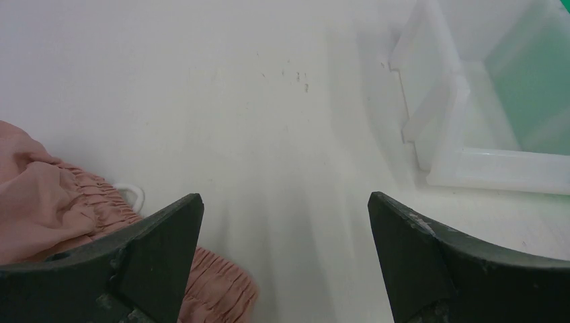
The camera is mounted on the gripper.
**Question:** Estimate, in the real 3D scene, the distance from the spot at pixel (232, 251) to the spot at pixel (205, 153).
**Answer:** The distance is about 83 mm.

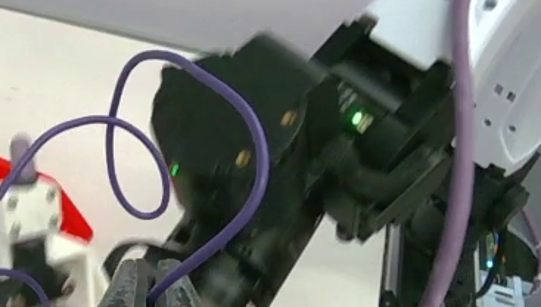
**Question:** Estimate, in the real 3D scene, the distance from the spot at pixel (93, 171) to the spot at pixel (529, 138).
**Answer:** The distance is about 407 mm.

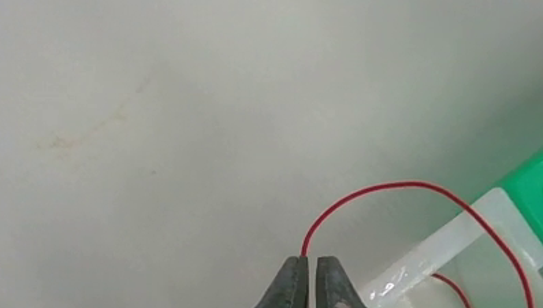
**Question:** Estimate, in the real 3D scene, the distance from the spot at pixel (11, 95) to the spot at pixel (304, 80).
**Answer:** The distance is about 135 mm.

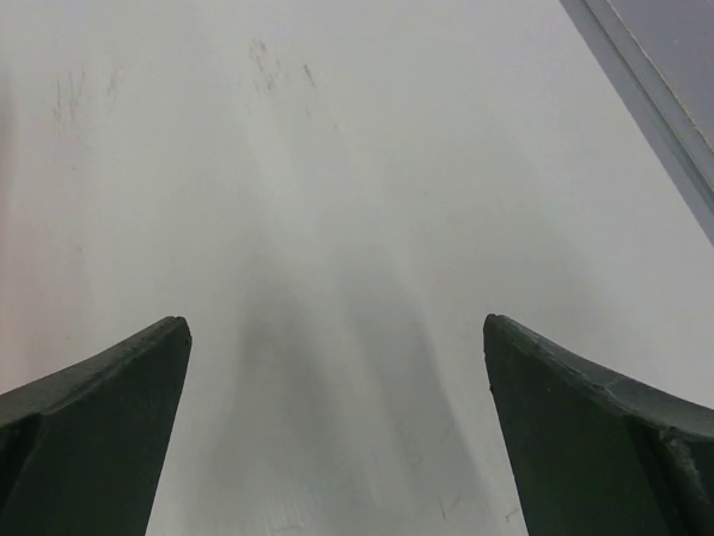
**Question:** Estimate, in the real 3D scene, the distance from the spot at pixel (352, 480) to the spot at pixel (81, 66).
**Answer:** The distance is about 222 mm.

